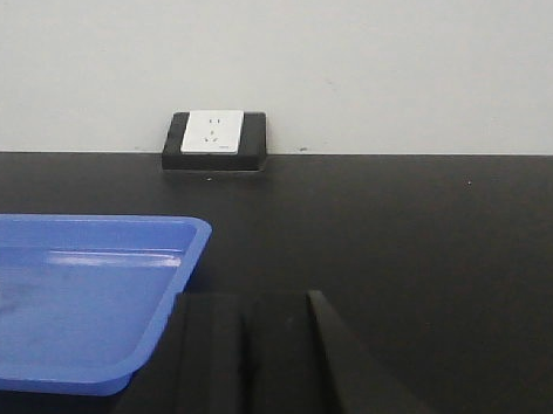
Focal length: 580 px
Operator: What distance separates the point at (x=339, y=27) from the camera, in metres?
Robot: 0.842 metres
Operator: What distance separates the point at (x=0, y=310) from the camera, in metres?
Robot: 0.496 metres
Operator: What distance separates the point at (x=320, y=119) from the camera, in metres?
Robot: 0.896 metres
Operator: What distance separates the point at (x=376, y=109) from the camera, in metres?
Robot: 0.879 metres
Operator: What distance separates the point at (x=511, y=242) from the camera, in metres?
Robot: 0.598 metres
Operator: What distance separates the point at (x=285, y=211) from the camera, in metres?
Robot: 0.690 metres
